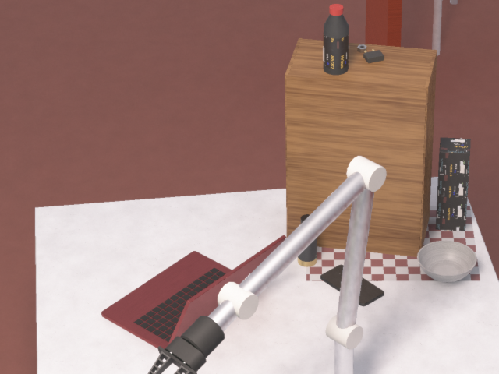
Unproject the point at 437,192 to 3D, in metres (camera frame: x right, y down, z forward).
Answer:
(0.439, 0.014, 4.153)

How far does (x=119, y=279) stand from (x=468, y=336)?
0.808 meters

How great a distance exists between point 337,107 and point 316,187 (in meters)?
0.226

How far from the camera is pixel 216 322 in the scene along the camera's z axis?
3.270m

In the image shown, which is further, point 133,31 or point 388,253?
point 133,31

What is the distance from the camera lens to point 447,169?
4114 mm

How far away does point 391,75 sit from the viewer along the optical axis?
3.913m

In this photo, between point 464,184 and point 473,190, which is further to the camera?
point 473,190

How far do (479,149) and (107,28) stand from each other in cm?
149.0

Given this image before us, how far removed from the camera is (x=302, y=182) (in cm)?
407.3

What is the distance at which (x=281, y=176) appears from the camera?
5.532 m

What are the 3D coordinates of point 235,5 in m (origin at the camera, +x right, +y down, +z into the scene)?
(-0.052, -0.661, 6.462)

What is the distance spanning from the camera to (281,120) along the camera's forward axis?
5804 mm

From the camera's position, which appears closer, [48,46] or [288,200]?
[288,200]

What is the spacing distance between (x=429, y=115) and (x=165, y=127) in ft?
6.350

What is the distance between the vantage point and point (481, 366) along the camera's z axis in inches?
149.48

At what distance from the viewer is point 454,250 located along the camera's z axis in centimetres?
409.8
